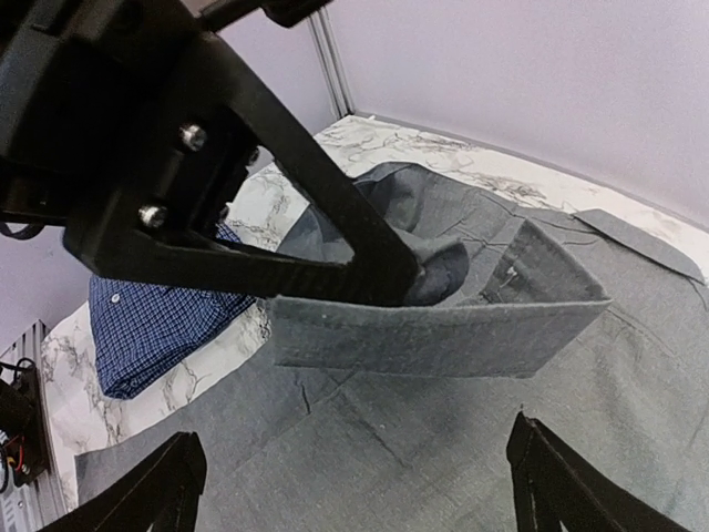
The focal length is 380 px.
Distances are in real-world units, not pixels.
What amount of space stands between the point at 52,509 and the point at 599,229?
0.657 m

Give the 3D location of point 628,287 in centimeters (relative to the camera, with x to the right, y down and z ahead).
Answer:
(25.7, 2.2, 28.1)

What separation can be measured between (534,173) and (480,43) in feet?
0.635

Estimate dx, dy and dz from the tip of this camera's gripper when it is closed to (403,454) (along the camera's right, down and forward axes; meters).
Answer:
(0.042, 0.088, 0.161)

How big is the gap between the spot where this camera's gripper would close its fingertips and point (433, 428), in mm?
195

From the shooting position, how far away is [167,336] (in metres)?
0.382

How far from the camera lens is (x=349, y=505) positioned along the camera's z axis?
0.236 meters

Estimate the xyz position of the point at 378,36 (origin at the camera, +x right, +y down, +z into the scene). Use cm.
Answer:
(5.6, -38.7, 57.0)

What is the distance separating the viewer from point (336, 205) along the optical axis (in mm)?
90

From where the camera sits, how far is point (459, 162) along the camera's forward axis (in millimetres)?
507

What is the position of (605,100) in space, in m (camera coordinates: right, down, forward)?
(0.310, -0.194, 0.353)

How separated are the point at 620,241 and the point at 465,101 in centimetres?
32.6

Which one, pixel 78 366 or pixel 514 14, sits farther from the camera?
pixel 78 366

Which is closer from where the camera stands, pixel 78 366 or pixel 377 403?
pixel 377 403

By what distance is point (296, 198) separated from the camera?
54.4cm

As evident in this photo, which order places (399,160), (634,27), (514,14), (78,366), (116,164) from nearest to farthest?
(116,164) < (634,27) < (514,14) < (78,366) < (399,160)

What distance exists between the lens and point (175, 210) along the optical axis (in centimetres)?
9.0

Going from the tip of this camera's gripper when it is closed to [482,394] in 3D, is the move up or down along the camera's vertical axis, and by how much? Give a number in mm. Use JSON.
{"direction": "down", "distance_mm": 49}

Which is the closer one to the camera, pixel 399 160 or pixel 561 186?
pixel 561 186

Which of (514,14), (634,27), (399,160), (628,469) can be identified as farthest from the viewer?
(399,160)

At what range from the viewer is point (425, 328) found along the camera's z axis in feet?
0.303

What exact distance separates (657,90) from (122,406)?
2.255ft

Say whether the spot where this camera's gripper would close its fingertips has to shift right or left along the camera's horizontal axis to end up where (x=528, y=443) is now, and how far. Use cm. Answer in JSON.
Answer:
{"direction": "right", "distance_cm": 5.0}

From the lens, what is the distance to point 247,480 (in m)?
0.267

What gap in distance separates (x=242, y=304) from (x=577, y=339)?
0.336m

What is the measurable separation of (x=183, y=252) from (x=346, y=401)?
0.245 metres

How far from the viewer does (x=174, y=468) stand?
80 mm
